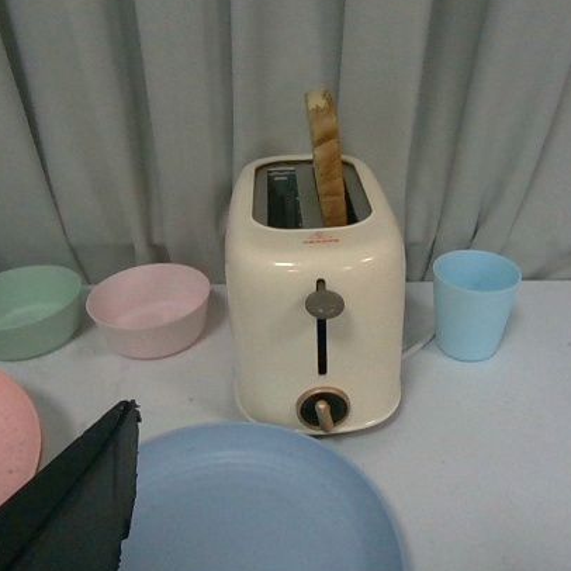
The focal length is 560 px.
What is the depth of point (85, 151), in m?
0.54
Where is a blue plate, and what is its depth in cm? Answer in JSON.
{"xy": [252, 516], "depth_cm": 36.9}
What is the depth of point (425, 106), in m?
0.51
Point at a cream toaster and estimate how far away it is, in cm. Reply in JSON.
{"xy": [315, 291], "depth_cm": 35.1}
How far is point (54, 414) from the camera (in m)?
0.47
